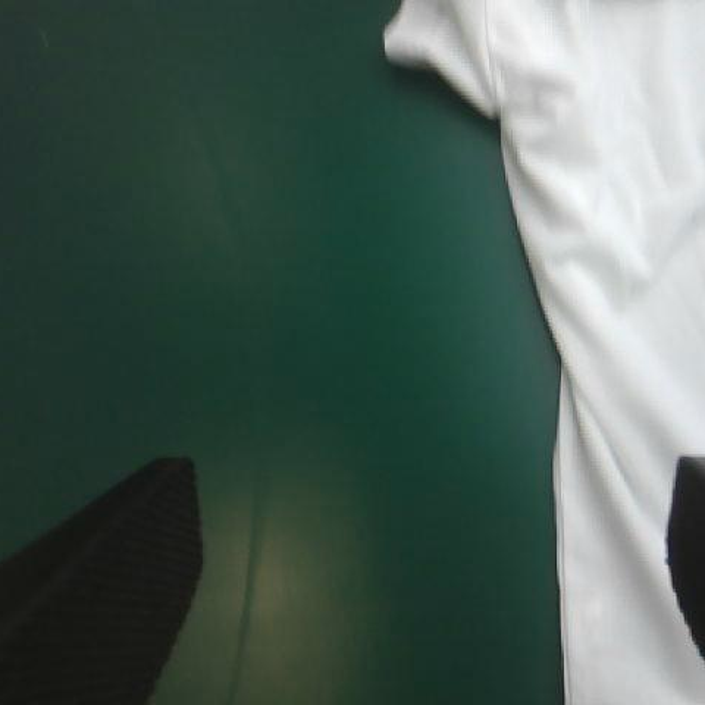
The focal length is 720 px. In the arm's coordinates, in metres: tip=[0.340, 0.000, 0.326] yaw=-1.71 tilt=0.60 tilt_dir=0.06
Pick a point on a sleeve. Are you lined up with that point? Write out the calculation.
Sleeve: pixel (442, 35)
Going straight down, the gripper lands at: (507, 485)
Error right in the picture ≈ -0.023 m
Error up in the picture ≈ 0.252 m
Picture right, in the arm's axes = (cos(yaw), sin(yaw)) = (cos(-1.71), sin(-1.71)) = (-0.139, -0.990)
Picture up, in the arm's axes = (-sin(yaw), cos(yaw)) = (0.990, -0.139)
Move = error right · picture right + error up · picture up = -0.023 · (-0.139, -0.990) + 0.252 · (0.990, -0.139) = (0.253, -0.012) m
New position = tip + move = (0.340, 0.000) + (0.253, -0.012) = (0.593, -0.012) m
Distance to move = √(0.253² + (-0.012)²) = 0.253 m
Lined up (within 0.02 m)? 0.253 ≥ 0.02, so no
